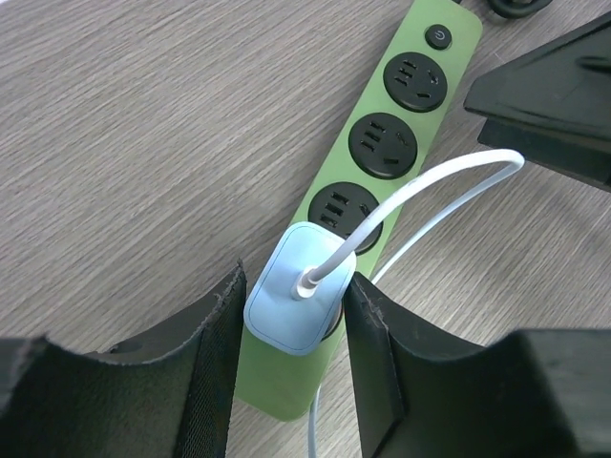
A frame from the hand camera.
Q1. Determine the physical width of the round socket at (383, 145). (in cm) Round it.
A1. 4 centimetres

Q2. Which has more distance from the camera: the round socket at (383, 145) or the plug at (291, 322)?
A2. the round socket

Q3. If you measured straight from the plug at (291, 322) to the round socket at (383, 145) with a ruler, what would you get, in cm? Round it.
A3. 11 centimetres

